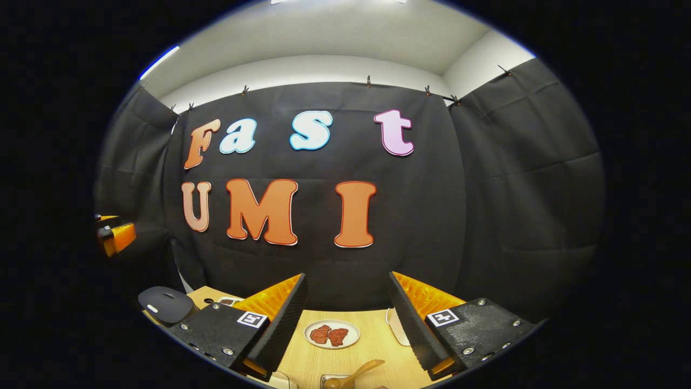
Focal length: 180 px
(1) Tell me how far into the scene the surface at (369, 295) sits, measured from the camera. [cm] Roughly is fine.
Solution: 71 centimeters.
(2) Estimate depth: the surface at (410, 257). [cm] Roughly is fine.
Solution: 74 centimeters.
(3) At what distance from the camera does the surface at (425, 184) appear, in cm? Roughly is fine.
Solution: 80 centimeters.
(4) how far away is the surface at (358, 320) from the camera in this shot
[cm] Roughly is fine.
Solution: 56 centimeters.
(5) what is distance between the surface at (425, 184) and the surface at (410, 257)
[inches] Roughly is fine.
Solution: 16 inches.
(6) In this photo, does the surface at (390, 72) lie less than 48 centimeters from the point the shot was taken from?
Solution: No.
